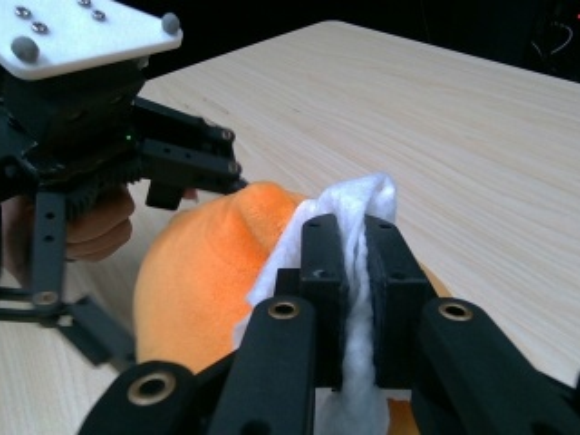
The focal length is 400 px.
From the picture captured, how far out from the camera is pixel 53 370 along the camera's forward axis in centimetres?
22.9

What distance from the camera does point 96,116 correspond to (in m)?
0.16

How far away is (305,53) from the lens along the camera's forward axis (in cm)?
57.4

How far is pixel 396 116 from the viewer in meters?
0.41

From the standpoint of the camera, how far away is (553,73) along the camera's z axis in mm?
1436

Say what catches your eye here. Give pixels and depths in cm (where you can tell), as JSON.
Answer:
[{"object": "wipe", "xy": [348, 272]}, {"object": "toy", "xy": [214, 272], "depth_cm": 11.5}]

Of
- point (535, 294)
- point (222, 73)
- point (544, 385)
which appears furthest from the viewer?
point (222, 73)

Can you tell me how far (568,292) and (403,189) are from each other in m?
0.14

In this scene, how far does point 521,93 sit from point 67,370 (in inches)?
18.95

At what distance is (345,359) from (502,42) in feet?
5.46

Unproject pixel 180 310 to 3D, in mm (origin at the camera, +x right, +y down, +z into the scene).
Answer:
(-32, 27, 116)

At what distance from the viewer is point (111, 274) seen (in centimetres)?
28.2

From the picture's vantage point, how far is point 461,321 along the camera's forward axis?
62 mm

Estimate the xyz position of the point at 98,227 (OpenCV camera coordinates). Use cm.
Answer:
(-9.9, 0.5, 20.7)

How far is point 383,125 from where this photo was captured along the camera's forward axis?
1.302 ft

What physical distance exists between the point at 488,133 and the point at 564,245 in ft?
0.49

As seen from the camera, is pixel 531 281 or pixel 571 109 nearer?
pixel 531 281

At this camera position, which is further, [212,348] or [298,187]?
[298,187]
